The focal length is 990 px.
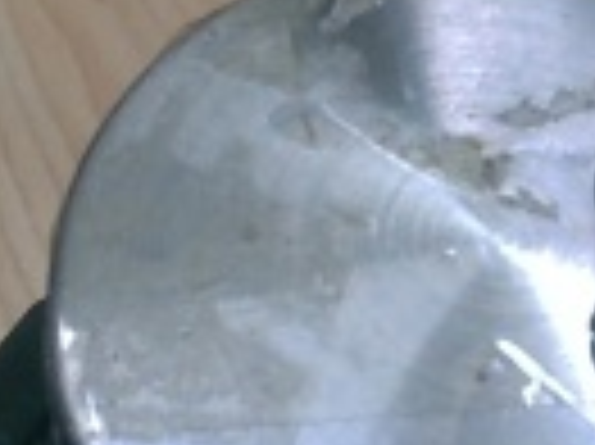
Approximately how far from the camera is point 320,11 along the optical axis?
8.3cm

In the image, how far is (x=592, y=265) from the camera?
0.070 m

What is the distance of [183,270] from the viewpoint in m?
0.072

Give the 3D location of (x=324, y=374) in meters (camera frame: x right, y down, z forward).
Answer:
(0.002, 0.010, 0.067)

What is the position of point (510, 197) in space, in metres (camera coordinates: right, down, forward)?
(0.016, -0.002, 0.073)

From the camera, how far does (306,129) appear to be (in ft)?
0.253

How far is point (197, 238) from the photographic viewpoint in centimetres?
7.3

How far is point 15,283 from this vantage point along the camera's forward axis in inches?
10.33

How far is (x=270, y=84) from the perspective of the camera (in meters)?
0.080

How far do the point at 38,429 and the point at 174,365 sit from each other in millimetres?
15

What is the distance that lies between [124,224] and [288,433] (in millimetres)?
20

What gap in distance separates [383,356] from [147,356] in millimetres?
16

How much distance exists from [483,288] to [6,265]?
0.216m

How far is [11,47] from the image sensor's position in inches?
12.29

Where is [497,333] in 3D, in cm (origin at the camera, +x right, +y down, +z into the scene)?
(1.4, 0.8, 6.8)

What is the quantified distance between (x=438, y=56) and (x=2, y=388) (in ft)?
0.145

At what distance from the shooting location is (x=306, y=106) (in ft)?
0.256
